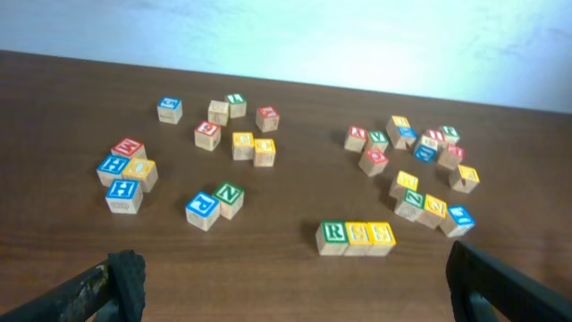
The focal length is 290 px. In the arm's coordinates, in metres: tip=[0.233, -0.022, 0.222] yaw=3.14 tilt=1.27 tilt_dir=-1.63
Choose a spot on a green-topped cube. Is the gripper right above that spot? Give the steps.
Green-topped cube: pixel (229, 193)
Going straight down, the gripper lands: below the picture
Error right in the picture ≈ -0.036 m
Error up in the picture ≈ 0.191 m
Picture right, in the arm's axes = (cos(yaw), sin(yaw)) = (cos(3.14), sin(3.14)) = (-1.000, 0.002)
Picture up, in the arm's axes = (-sin(yaw), cos(yaw)) = (-0.002, -1.000)
Move = error right * picture right + error up * picture up = -0.036 * (-1.000, 0.002) + 0.191 * (-0.002, -1.000) = (0.036, -0.191) m
Target = tip + move = (0.233, -0.022) + (0.036, -0.191) = (0.269, -0.213) m
Length of the move = sqrt(0.036^2 + (-0.191)^2) = 0.194 m
Lined up (within 0.02 m)? 0.194 >= 0.02, so no
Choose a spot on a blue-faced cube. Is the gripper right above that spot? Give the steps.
Blue-faced cube: pixel (203, 207)
Going straight down, the gripper lands: below the picture
Error right in the picture ≈ -0.063 m
Error up in the picture ≈ 0.167 m
Picture right, in the arm's axes = (cos(yaw), sin(yaw)) = (cos(3.14), sin(3.14)) = (-1.000, 0.002)
Picture up, in the arm's axes = (-sin(yaw), cos(yaw)) = (-0.002, -1.000)
Move = error right * picture right + error up * picture up = -0.063 * (-1.000, 0.002) + 0.167 * (-0.002, -1.000) = (0.063, -0.167) m
Target = tip + move = (0.233, -0.022) + (0.063, -0.167) = (0.296, -0.189) m
Length of the move = sqrt(0.063^2 + (-0.167)^2) = 0.178 m
Lined up (within 0.02 m)? 0.178 >= 0.02, so no
